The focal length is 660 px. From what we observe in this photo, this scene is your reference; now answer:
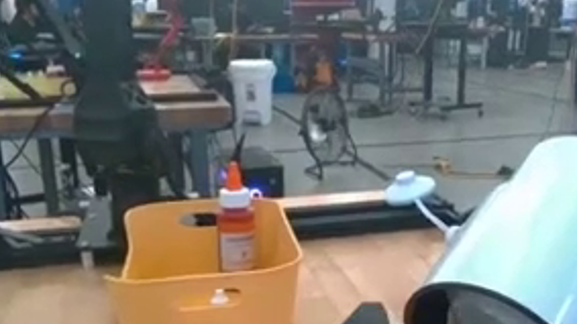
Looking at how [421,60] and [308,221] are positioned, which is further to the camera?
[421,60]

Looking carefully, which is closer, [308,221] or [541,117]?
[308,221]

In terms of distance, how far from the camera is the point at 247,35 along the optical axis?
173.82 inches

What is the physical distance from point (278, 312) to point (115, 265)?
28.1cm

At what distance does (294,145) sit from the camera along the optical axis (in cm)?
393.5

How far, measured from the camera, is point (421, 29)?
4.600m

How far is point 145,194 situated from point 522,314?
480mm

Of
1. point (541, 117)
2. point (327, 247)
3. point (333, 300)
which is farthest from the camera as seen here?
point (541, 117)

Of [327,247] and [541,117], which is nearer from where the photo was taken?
[327,247]

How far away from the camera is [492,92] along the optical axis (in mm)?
4706

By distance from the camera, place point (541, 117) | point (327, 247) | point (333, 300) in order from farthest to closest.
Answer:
point (541, 117) → point (327, 247) → point (333, 300)

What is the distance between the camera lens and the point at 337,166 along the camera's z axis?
11.777 ft

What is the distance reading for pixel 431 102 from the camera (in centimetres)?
447.2

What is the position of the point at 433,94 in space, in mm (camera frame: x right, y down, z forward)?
(1026, -470, 4660)

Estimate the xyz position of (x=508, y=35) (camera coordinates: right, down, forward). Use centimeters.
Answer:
(151.6, -86.6, 452.2)

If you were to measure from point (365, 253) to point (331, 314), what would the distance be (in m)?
0.155

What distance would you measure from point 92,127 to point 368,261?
30.6 cm

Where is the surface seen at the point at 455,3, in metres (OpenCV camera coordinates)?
(1.149, -1.079, 4.554)

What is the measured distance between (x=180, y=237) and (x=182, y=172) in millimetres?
126

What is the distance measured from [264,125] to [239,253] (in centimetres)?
355.9

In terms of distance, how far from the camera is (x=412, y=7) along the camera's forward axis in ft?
15.121

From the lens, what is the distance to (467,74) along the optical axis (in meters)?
4.737

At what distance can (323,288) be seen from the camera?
0.616 m
